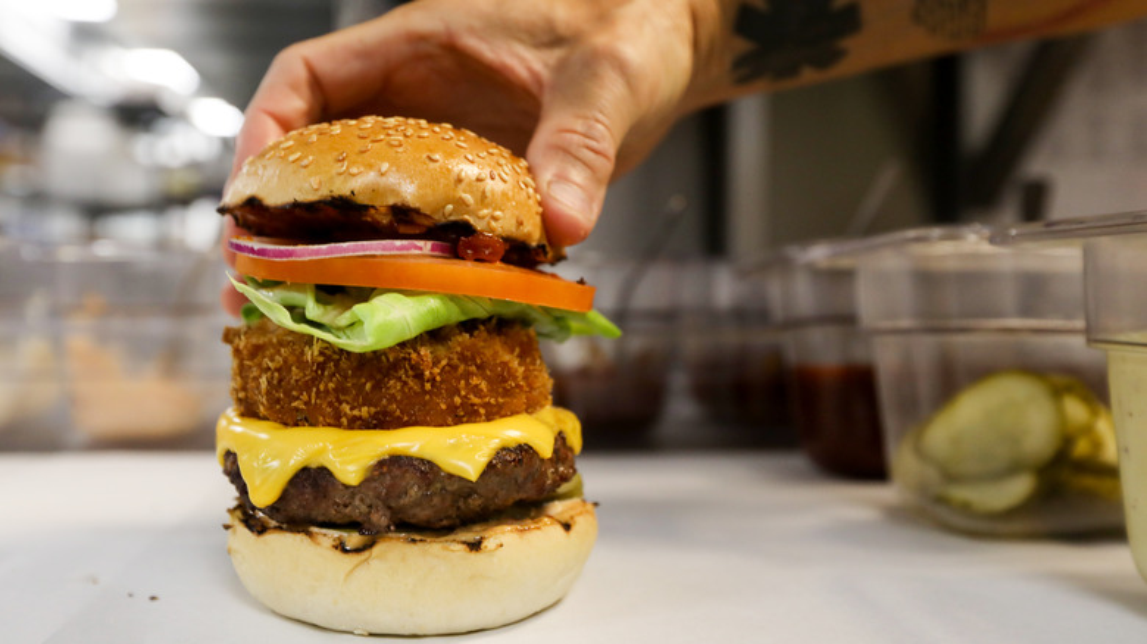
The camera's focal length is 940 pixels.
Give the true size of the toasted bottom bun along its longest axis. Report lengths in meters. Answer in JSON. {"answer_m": 0.094}
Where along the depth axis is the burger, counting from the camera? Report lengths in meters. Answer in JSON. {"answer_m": 0.263}
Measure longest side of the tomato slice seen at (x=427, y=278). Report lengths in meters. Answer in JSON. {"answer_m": 0.098}
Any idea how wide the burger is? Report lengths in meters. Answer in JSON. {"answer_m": 0.114}
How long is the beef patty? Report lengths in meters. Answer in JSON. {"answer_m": 0.091}
